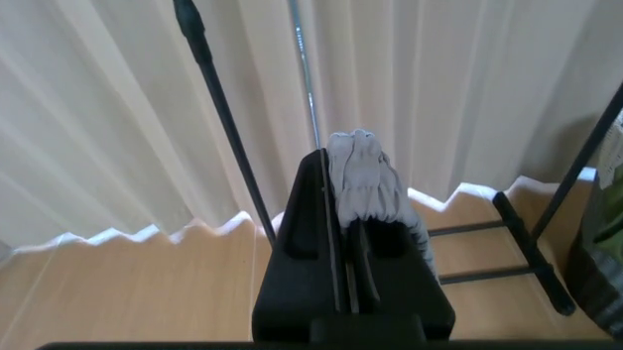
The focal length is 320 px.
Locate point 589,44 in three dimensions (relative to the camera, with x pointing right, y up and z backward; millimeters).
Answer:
(671, 316, -780)

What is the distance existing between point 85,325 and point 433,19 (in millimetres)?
1387

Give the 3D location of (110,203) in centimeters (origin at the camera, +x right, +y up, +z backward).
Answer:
(-69.3, -9.9, -112.0)

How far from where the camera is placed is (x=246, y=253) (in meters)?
1.171

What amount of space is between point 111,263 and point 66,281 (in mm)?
167

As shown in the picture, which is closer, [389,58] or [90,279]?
[389,58]

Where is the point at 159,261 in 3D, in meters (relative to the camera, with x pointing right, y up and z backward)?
(-0.560, -0.318, -1.198)

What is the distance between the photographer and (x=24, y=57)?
71.8cm

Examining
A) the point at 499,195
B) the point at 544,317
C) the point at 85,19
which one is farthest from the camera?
the point at 499,195

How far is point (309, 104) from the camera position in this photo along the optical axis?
2.827ft

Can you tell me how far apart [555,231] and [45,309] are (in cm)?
173.1

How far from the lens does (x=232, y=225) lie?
1.246 metres

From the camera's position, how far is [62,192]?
1067 millimetres

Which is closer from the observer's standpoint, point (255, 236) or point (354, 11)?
point (354, 11)

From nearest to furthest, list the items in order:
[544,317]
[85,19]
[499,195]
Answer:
[85,19]
[544,317]
[499,195]

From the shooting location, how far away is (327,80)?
0.827m

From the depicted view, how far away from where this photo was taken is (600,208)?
695 millimetres

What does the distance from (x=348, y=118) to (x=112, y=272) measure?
1023 millimetres

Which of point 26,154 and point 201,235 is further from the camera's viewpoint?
point 201,235

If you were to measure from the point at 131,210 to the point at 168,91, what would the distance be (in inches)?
22.15

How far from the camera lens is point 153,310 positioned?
1.077 metres

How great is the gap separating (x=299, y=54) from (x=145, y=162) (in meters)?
0.602

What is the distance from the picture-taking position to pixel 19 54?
2.335 ft
